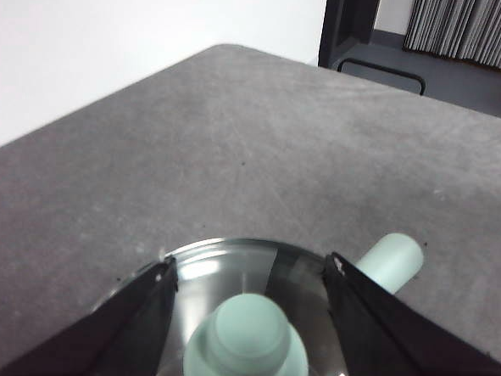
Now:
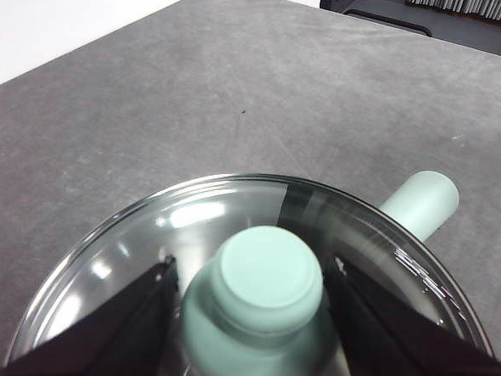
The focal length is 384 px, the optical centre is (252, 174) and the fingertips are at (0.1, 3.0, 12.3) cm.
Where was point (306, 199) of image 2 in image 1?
[293, 261]
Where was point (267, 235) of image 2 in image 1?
[252, 302]
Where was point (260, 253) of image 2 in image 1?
[246, 317]
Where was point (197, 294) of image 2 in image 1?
[196, 343]
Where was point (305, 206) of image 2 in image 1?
[292, 267]
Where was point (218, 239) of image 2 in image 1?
[216, 293]
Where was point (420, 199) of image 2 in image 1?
[390, 257]
